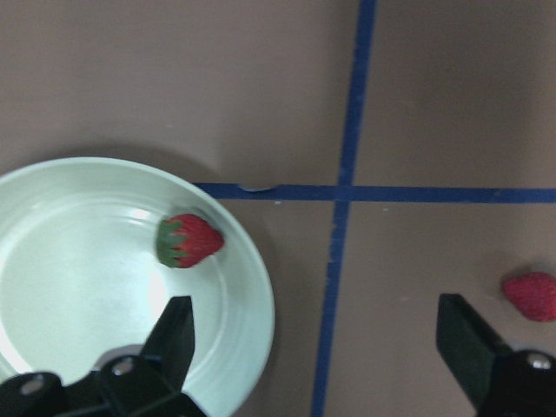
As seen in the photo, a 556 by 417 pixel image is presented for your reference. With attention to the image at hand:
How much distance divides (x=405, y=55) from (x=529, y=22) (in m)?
0.074

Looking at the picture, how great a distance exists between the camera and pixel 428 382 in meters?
0.293

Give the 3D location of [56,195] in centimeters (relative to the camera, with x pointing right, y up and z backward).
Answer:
(-12.7, 0.6, -22.5)

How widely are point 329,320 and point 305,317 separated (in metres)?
0.017

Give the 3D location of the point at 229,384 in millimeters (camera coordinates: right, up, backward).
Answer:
(-35, -112, -257)

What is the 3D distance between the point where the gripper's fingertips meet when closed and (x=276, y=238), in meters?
0.097

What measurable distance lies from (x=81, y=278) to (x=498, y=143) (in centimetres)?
26.6

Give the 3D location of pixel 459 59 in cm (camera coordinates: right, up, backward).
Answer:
(10.0, 8.5, -23.3)

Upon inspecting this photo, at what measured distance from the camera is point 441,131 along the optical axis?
24.4cm

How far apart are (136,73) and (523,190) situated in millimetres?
244

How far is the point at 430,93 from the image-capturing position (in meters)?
0.237

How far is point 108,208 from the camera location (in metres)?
0.234

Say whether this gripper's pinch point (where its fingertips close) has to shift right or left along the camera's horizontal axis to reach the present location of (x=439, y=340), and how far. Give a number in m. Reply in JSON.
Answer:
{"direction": "right", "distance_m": 0.043}

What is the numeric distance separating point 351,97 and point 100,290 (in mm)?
189

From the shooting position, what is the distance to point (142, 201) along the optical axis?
23.3cm

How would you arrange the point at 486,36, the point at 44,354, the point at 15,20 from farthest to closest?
1. the point at 44,354
2. the point at 486,36
3. the point at 15,20

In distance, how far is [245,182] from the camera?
24.2 cm

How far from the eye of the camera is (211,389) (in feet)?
0.857

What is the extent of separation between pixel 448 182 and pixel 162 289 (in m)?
0.189

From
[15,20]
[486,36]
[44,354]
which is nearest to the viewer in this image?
[15,20]

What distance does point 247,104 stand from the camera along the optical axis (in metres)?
0.230

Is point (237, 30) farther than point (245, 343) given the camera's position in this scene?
No

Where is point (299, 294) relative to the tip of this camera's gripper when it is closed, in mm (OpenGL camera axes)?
(-2, -18, -106)

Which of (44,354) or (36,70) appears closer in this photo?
(36,70)

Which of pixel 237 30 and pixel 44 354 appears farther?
pixel 44 354

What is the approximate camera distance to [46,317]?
0.811 feet

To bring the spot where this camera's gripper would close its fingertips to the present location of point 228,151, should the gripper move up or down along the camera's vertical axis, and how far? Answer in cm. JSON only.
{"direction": "up", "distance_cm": 7.1}
